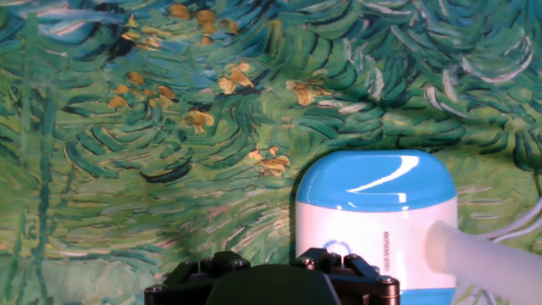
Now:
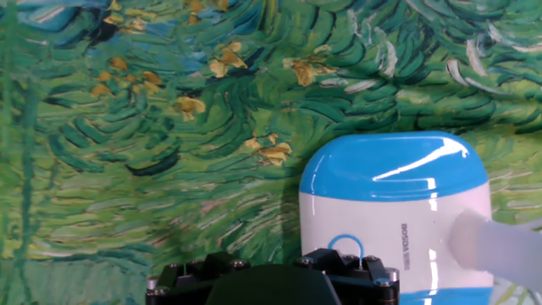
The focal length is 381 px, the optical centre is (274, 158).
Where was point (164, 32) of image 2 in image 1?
[178, 50]
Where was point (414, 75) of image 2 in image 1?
[397, 99]
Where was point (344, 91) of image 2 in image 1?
[338, 112]
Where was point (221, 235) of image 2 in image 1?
[225, 239]
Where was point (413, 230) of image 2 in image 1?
[393, 237]
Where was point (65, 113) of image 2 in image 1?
[83, 121]
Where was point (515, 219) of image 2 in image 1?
[476, 228]
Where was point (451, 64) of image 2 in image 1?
[429, 91]
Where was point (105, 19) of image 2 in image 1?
[123, 35]
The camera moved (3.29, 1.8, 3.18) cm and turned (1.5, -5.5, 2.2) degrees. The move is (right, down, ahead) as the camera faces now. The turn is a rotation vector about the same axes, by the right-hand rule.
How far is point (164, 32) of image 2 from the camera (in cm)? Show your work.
In image 1: (178, 50)
Lens distortion: small
Corrected for the turn = (178, 50) rotated by (-1.5, 5.5, -2.2) degrees = (213, 66)
Shift in x = 213 - 164 = 49 px
Pixels from centre = 213 - 274 = -61 px
Depth = (focal length * move right - pixels from centre * move ahead) / shift = (381 * 3.29 - (-61) * 3.18) / 49 = (1253.49 - (-193.98)) / 49 = 1447.47 / 49 = 29.5 cm
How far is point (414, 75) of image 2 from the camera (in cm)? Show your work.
In image 1: (397, 99)
Lens distortion: small
Corrected for the turn = (397, 99) rotated by (-1.5, 5.5, -2.2) degrees = (436, 102)
Shift in y = 102 - 75 = 27 px
Pixels from centre = 102 - 158 = -56 px
Depth = (focal length * move down - pixels from centre * move ahead) / shift = (381 * 1.8 - (-56) * 3.18) / 27 = (685.8 - (-178.08)) / 27 = 863.88 / 27 = 32.0 cm
